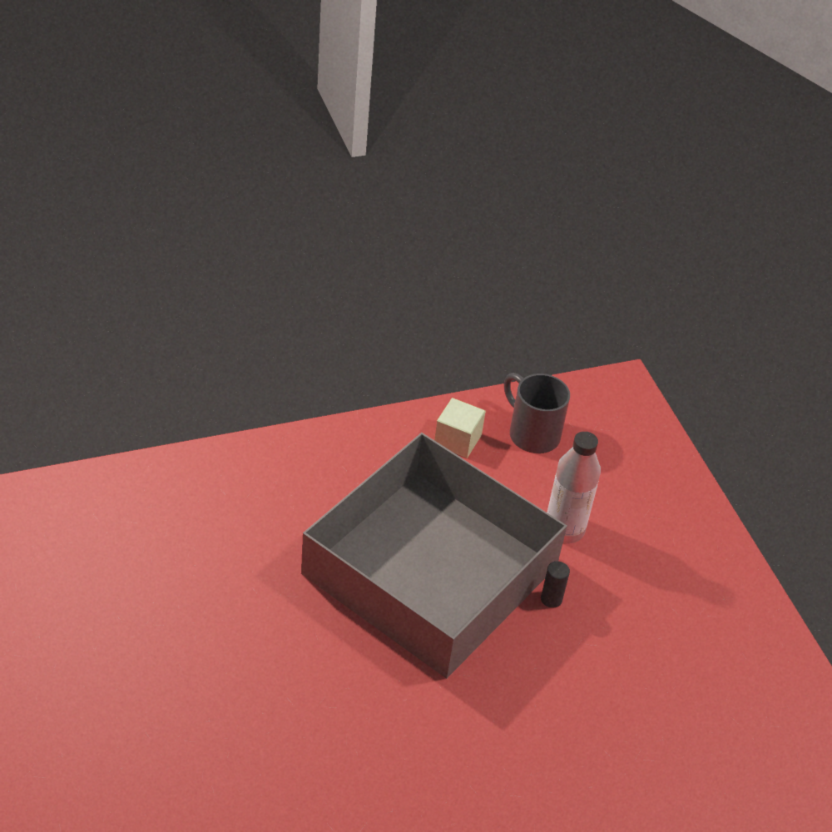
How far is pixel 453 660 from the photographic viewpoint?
5.628 ft

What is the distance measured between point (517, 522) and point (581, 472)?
11.9 cm

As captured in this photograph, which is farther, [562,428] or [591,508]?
[562,428]

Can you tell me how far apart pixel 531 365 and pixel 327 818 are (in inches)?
68.81

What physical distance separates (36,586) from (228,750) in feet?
1.09

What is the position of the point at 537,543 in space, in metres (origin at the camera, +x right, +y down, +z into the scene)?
(0.156, 0.164, 1.863)

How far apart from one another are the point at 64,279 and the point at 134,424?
0.49 m

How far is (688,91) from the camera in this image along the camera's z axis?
13.268 feet

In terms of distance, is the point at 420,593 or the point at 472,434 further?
the point at 472,434

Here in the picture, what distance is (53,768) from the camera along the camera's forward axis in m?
1.61

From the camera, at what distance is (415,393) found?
10.239ft

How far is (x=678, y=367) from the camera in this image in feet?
10.66

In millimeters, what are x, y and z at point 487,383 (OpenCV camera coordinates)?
(157, -70, 3159)

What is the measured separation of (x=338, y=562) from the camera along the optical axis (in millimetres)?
1748

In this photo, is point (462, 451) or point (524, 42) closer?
point (462, 451)

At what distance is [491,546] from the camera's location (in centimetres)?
187.6

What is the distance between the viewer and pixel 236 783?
5.287 feet

